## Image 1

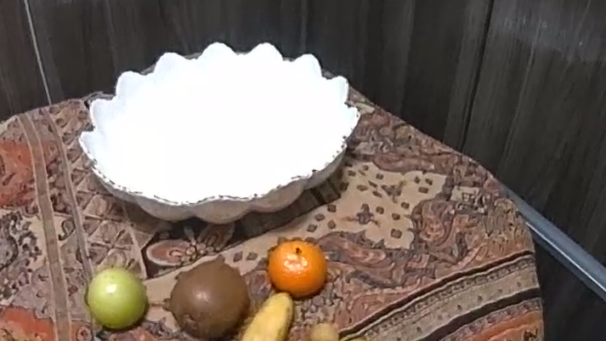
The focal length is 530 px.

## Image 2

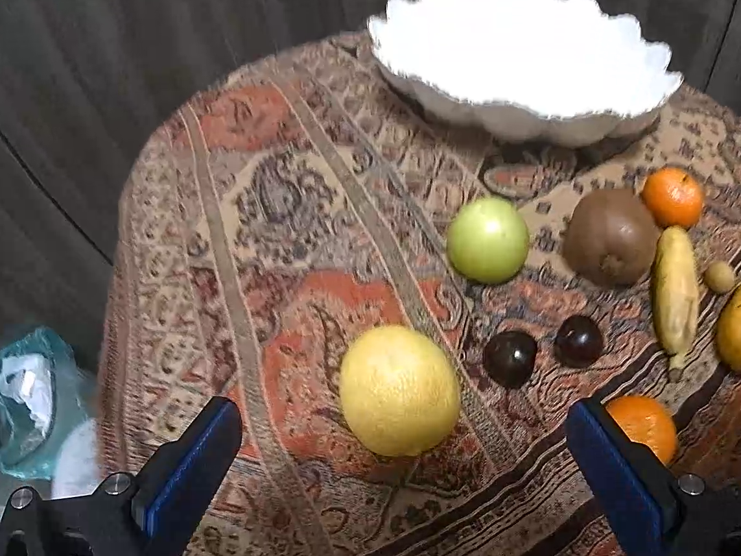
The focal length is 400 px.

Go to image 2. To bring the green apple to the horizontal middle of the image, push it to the left.
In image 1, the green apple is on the left.
